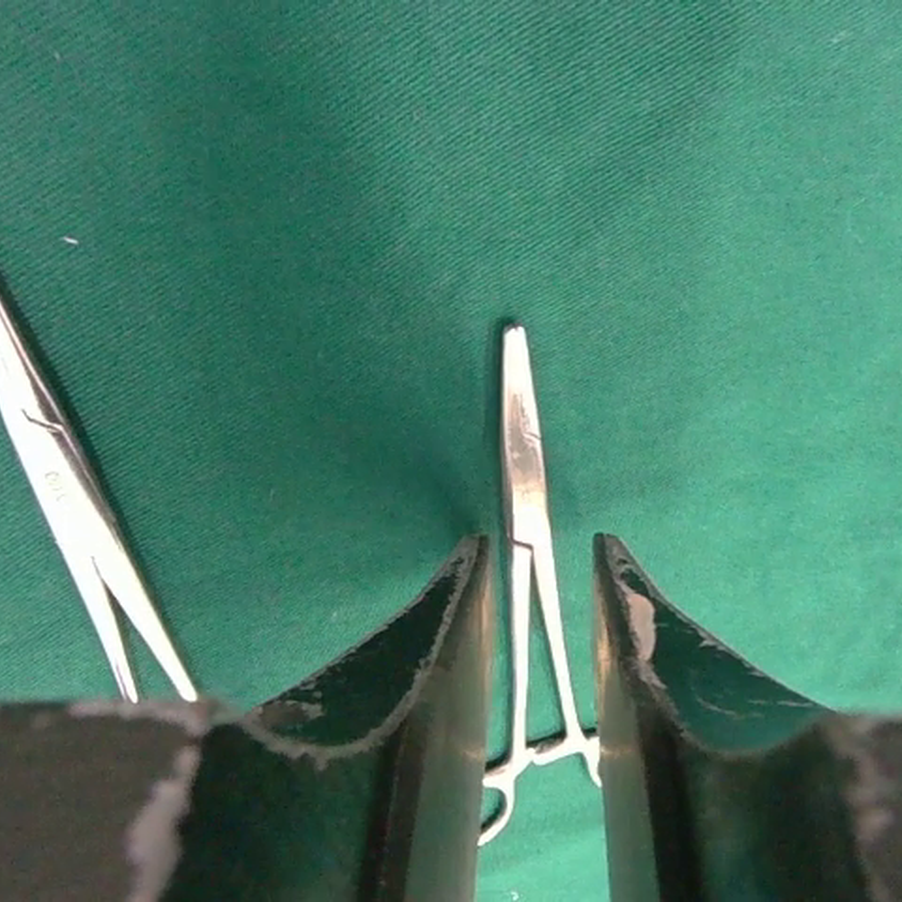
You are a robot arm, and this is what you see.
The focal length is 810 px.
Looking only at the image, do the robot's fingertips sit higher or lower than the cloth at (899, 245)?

lower

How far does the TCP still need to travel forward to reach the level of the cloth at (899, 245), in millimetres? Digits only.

40

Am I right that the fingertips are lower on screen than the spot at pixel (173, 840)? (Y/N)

N

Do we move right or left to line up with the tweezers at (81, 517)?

left

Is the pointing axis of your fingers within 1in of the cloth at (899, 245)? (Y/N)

N

